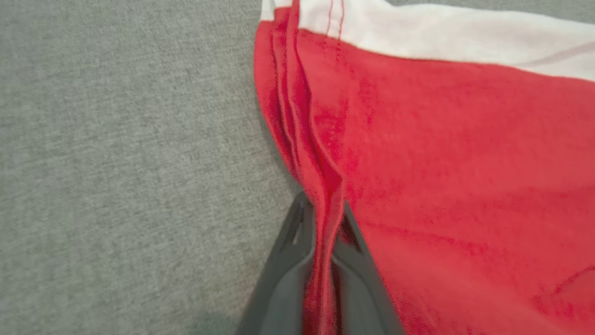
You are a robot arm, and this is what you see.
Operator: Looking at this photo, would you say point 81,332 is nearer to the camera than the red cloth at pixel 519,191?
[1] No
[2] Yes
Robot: 2
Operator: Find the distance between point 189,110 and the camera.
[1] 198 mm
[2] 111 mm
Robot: 2
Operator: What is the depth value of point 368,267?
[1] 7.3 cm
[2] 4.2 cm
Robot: 1
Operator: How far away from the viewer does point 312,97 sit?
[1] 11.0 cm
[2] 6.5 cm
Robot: 1
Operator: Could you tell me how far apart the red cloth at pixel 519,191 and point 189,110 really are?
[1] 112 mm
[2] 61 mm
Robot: 1
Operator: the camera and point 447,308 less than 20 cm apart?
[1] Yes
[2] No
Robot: 1
